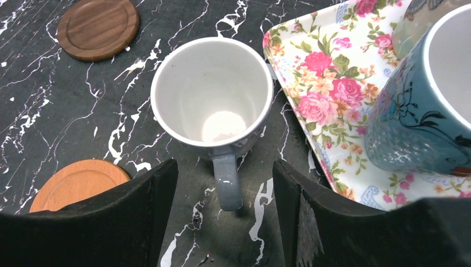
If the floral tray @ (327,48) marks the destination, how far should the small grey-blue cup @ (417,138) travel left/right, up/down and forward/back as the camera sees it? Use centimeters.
0.3 centimetres left / 8.8 centimetres up / 11.4 centimetres forward
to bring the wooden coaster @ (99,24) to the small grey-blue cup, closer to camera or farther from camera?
closer
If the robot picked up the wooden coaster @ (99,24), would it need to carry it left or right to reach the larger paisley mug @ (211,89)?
right
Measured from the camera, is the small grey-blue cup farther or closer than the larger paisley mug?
closer
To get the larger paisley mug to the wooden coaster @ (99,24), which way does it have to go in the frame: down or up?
up
